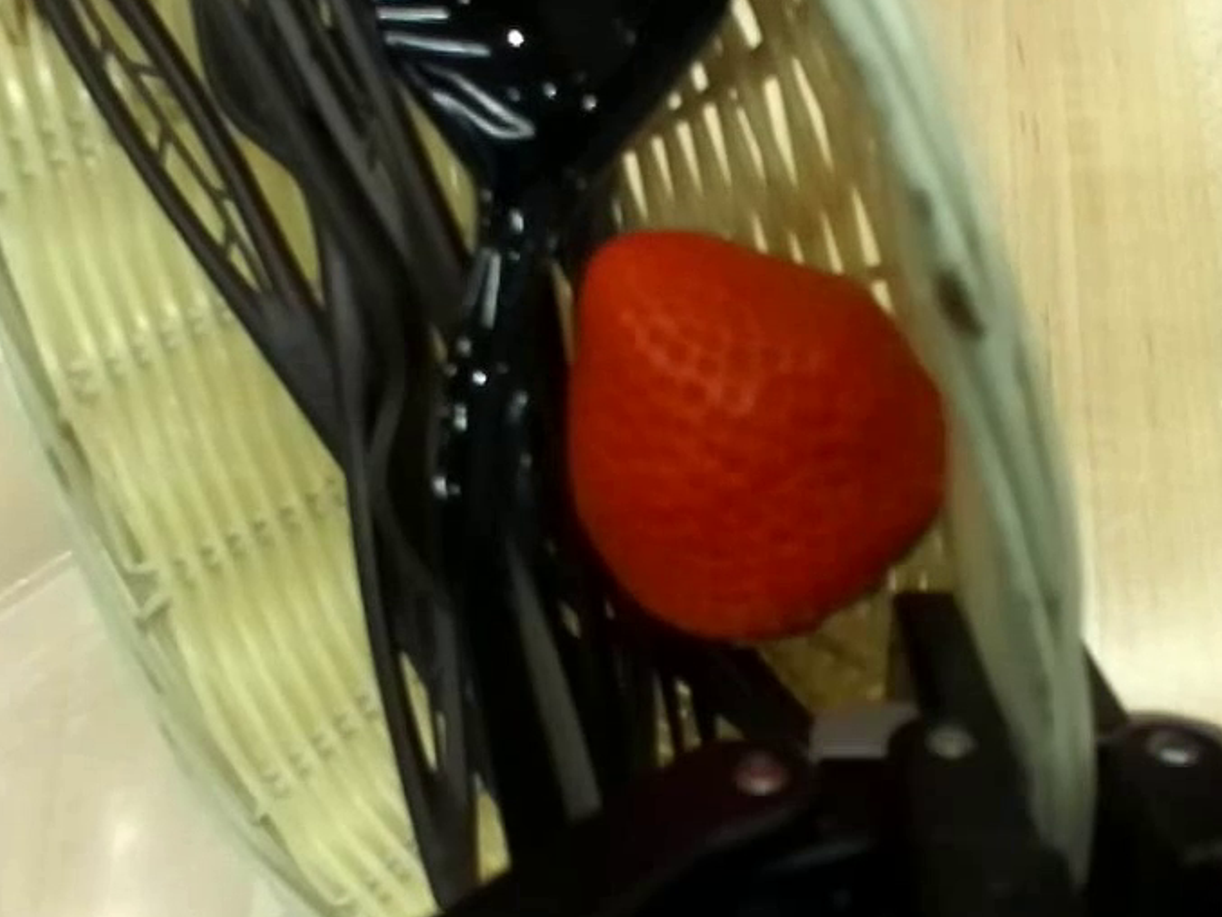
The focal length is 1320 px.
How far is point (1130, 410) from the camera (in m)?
0.33
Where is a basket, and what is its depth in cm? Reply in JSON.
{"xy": [76, 291], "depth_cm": 20.8}
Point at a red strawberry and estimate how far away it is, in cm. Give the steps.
Pixel: (753, 435)
Opposite edges: (747, 645), (767, 252)
Span in the image = sqrt((767 - 747)^2 + (645 - 252)^2) = 394 px
Real span ≈ 4.8 cm
Depth = focal length * real span / span in the image = 1320 * 4.8 / 394 = 16.1 cm
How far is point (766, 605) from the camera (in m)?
0.16
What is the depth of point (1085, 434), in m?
0.33
